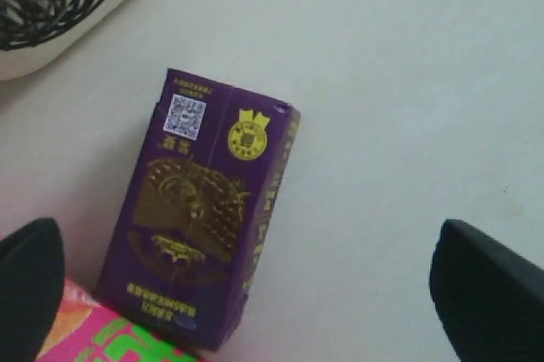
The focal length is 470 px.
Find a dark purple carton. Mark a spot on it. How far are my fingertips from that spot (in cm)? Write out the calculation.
Where the fingertips would meet: pixel (250, 250), depth ≈ 12.0 cm
Dark purple carton: pixel (201, 207), depth ≈ 15.9 cm
Ahead = object depth - fingertip depth = 15.9 - 12.0 = 3.9 cm
Right of the fingertips ≈ -1.7 cm
Down from the fingertips ≈ -0.4 cm
Total distance = √(ahead² + right² + down²) = √(3.9² + (-1.7)² + (-0.4)²) = 4.3 cm
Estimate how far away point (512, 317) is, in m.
0.076
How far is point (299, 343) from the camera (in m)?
0.181
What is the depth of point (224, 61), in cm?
20.1
